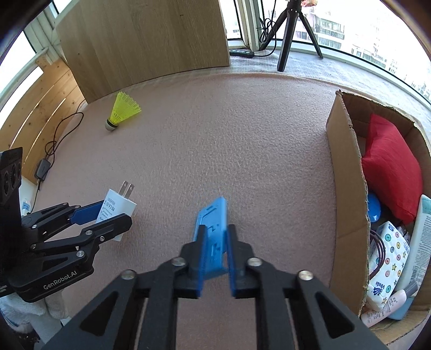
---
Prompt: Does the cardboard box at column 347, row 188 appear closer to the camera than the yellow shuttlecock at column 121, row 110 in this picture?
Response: yes

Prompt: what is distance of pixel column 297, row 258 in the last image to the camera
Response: 0.14 m

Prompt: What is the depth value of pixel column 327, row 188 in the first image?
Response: 0.16 m

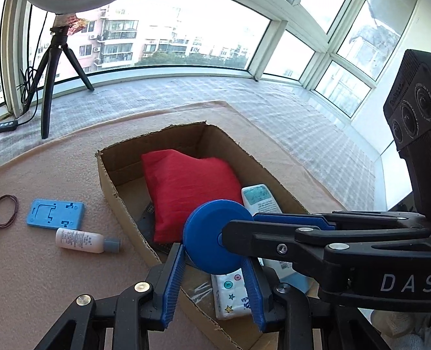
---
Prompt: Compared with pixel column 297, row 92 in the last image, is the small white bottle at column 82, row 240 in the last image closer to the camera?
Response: yes

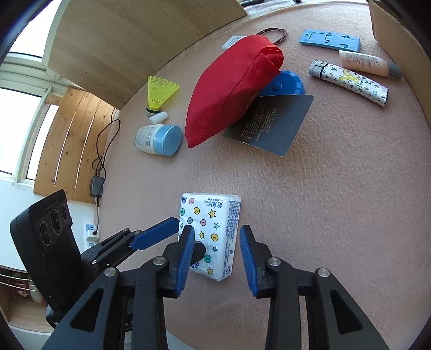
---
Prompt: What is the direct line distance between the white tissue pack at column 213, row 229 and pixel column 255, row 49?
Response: 0.15 m

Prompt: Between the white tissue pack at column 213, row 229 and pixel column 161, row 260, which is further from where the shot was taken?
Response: the white tissue pack at column 213, row 229

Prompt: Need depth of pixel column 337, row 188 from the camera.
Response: 0.10 m

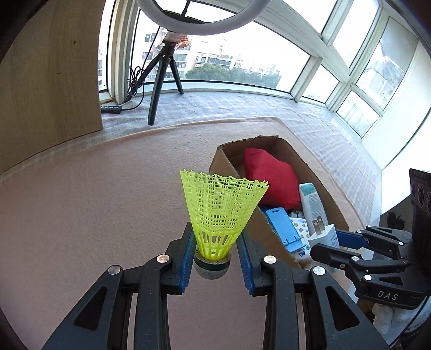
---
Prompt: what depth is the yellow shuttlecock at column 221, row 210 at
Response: 0.10 m

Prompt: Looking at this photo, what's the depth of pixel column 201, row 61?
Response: 0.45 m

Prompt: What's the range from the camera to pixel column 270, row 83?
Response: 0.69 m

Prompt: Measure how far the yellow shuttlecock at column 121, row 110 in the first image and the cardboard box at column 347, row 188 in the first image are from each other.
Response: 0.37 m

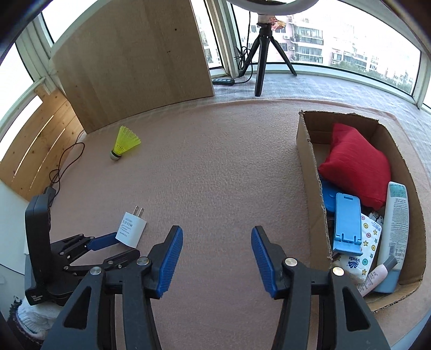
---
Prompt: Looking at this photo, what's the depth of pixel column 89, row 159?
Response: 0.40 m

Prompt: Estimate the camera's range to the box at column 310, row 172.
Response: 0.18 m

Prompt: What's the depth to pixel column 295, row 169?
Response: 0.23 m

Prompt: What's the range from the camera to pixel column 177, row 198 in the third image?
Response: 0.21 m

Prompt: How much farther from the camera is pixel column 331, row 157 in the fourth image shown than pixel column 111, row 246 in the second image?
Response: 0.36 m

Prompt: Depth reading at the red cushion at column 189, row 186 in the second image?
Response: 0.20 m

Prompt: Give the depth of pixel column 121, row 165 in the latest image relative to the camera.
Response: 0.33 m

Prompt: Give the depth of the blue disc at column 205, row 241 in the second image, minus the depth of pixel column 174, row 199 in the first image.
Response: -0.07 m

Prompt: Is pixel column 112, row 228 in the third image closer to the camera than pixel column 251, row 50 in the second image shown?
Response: yes

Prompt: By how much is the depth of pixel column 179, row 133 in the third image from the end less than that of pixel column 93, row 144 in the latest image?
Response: 0.24 m

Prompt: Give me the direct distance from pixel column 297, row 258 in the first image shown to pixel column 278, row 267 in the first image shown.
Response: 0.02 m

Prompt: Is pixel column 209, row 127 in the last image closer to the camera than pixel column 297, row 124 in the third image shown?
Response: no

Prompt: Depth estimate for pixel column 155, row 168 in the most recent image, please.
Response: 0.30 m

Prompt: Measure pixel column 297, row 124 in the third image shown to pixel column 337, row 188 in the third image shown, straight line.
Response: 0.06 m

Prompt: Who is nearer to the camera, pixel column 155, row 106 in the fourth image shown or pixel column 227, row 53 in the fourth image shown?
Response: pixel column 155, row 106 in the fourth image shown

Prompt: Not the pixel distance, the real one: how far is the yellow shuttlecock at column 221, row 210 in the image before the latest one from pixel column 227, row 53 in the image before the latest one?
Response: 0.61 m

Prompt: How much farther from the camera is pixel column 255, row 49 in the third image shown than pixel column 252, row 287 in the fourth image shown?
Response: 0.03 m

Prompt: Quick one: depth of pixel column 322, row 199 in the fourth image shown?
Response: 0.28 m

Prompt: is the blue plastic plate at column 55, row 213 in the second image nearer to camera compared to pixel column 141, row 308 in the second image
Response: no

